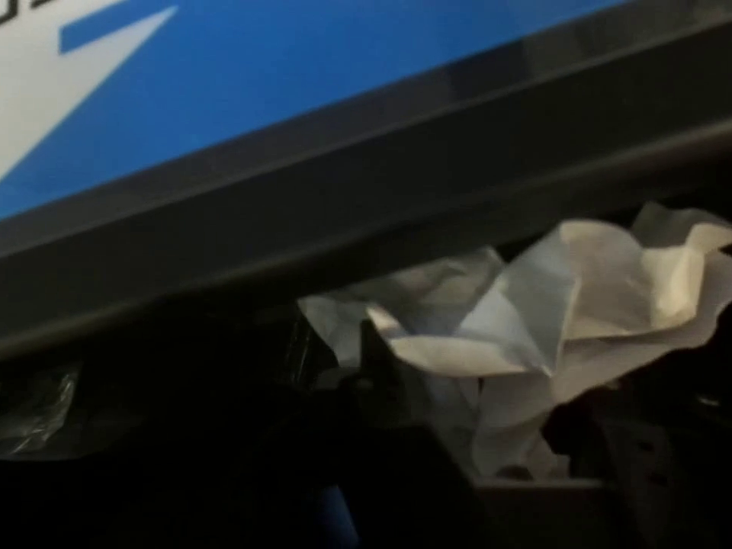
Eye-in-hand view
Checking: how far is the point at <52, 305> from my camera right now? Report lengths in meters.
0.096 meters.
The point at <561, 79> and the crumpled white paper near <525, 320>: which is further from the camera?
The crumpled white paper near <525, 320>.
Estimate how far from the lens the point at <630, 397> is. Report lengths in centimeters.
13.3 centimeters.
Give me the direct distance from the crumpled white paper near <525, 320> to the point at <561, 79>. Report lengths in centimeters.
5.6 centimeters.
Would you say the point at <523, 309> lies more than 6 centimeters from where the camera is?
Yes.
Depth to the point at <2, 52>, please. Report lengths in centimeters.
11.4 centimeters.
